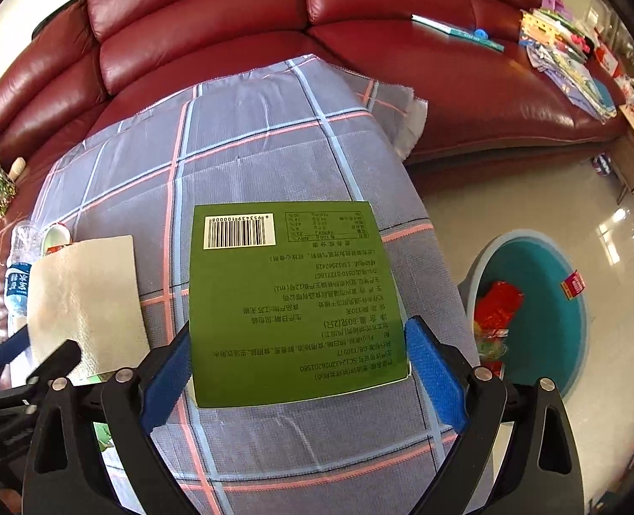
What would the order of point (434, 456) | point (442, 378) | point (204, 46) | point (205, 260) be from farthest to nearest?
1. point (204, 46)
2. point (434, 456)
3. point (205, 260)
4. point (442, 378)

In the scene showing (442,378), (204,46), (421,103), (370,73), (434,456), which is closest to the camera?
(442,378)

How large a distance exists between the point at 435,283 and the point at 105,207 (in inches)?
14.13

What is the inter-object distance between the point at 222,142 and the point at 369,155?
6.26 inches

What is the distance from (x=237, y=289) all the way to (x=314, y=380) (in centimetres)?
4.9

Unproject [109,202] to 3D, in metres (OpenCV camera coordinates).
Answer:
(-0.253, -0.066, 0.239)

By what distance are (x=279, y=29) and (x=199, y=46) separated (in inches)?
9.99

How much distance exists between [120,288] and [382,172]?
10.28 inches

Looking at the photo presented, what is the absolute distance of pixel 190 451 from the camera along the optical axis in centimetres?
14.0

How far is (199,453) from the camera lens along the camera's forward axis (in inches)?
5.50

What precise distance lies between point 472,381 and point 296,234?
9.6 centimetres

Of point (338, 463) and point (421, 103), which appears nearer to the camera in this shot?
point (338, 463)

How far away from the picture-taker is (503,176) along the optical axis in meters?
0.628

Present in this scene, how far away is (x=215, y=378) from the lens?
8.9 cm

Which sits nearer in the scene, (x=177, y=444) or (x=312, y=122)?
(x=177, y=444)

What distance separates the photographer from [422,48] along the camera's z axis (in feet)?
1.504

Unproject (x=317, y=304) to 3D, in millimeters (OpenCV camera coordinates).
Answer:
(0, 20, 109)

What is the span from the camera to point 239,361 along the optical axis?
94 mm

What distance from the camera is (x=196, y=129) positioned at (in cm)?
27.2

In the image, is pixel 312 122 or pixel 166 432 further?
pixel 312 122

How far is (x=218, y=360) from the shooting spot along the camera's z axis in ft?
0.303

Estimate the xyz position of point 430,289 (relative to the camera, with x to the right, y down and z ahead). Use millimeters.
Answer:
(84, 24, 180)

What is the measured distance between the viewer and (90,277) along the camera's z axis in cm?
17.3
